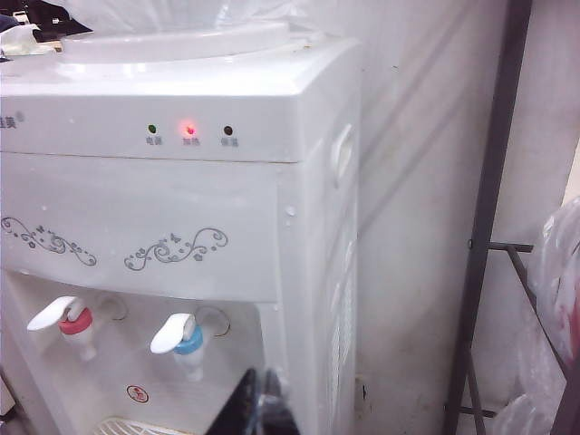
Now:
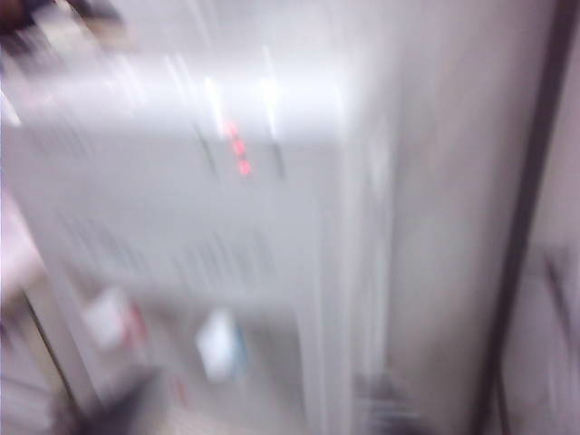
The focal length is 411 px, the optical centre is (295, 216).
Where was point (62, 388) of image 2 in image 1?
[11, 401]
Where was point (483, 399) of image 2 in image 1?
[455, 386]
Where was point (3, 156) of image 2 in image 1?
out of view
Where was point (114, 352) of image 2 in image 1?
[61, 352]
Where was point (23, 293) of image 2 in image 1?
out of view
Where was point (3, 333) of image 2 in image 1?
out of view
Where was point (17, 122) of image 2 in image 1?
out of view
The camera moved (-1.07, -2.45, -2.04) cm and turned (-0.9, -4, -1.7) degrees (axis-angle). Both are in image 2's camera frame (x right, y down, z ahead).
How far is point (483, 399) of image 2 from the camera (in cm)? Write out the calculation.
Match in image 1: (455, 386)
Lens distortion: small
Without the rotation = (455, 386) rotated by (0.9, 4, 1.7) degrees = (483, 389)
Disparity in y = 389 - 399 = -10 px
Pixels from centre = 389 - 216 = 173 px
Depth = (focal length · move down - pixels from centre · move ahead) / disparity = (411 · (-2.45) - 173 · (-2.04)) / (-10) = (-1006.95 - (-352.92)) / (-10) = -654.03 / (-10) = 65.4 cm
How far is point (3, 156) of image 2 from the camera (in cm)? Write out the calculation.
Match in image 1: out of view, so can't triangulate
Depth ≈ 33.6 cm
